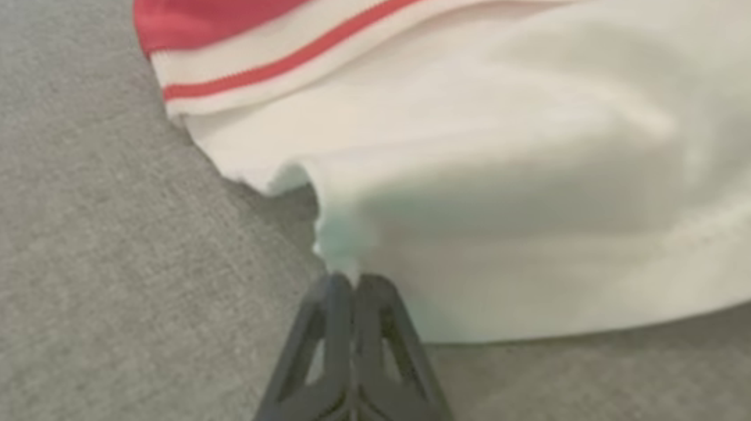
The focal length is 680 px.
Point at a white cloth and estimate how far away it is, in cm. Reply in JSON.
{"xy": [605, 161], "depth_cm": 10.6}
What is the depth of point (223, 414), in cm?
10.0
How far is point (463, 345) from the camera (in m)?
0.110
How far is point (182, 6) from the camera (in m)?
0.148
